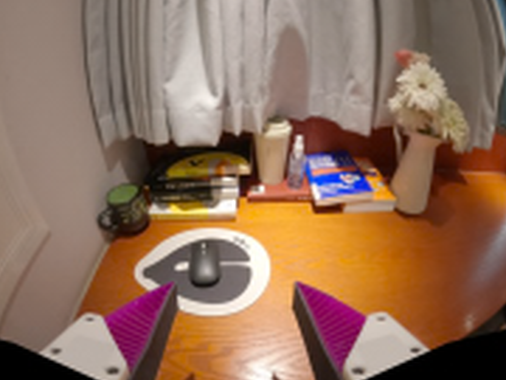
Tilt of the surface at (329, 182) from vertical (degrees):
83
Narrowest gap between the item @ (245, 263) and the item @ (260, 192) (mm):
110
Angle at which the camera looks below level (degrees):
35
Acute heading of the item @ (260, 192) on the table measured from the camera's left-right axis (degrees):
0
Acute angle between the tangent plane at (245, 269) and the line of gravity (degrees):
89
